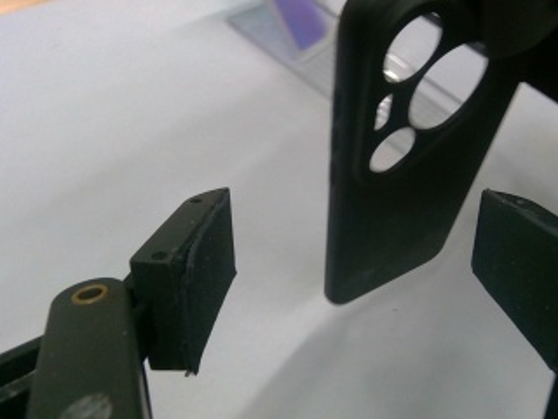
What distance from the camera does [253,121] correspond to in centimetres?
31.7

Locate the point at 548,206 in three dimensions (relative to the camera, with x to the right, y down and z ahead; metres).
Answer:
(0.252, -0.002, 0.330)

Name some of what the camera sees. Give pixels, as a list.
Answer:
- case (400, 191)

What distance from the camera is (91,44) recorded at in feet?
1.076

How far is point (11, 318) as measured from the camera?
0.211 m

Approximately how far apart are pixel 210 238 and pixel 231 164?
205 millimetres

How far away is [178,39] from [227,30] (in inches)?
1.92

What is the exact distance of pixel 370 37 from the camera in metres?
0.091

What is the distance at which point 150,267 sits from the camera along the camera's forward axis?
0.235 feet

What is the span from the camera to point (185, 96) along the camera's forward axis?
0.317m

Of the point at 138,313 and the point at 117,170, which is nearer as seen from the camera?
the point at 138,313

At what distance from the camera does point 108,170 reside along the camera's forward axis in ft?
0.882

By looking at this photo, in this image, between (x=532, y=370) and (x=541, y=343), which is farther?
(x=532, y=370)

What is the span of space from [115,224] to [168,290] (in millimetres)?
194

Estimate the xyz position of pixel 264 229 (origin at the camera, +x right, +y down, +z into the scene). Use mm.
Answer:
(-10, 14, 265)

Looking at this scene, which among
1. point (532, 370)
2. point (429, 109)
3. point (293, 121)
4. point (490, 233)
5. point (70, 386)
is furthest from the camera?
point (429, 109)

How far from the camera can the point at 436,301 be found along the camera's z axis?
0.848ft

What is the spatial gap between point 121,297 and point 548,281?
88mm
